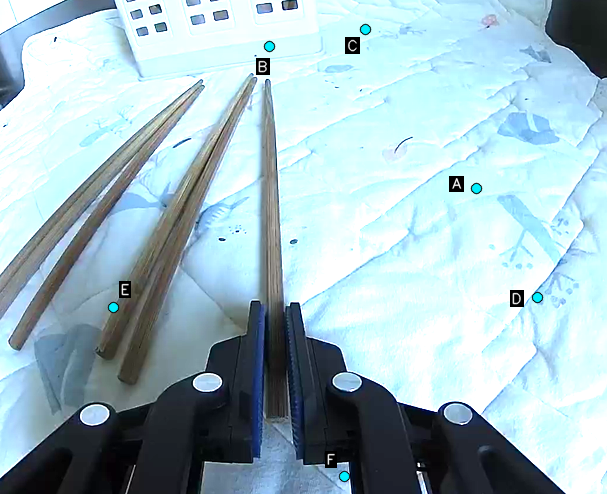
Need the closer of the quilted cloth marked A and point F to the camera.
Point F.
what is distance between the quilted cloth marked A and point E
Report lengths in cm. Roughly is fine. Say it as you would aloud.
Eighteen centimetres.
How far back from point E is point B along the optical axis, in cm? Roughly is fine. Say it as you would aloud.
Fifteen centimetres.
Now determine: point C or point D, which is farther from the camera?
Point C.
